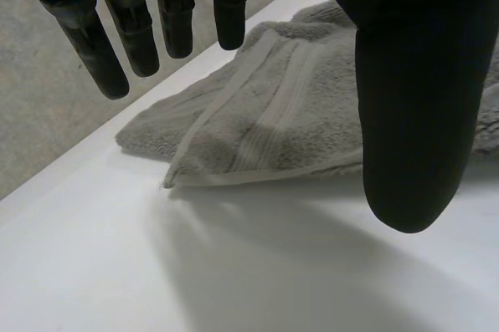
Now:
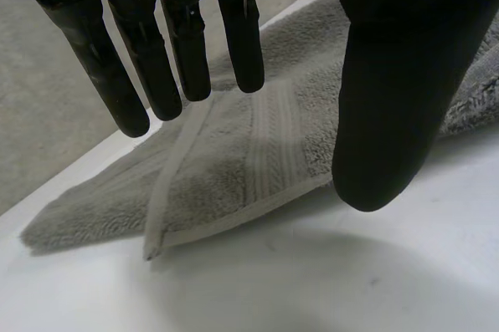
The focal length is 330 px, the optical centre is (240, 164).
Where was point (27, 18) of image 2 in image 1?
out of view
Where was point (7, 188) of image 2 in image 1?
[97, 109]
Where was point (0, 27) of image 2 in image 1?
out of view
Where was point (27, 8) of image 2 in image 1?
out of view
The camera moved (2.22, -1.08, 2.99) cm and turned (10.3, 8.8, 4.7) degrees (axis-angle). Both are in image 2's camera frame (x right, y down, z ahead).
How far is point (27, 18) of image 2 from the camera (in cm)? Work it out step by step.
In image 1: out of view, so can't triangulate
Estimated depth ≈ 51.8 cm
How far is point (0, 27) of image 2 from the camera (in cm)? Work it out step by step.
In image 1: out of view, so can't triangulate
Estimated depth ≈ 49.8 cm
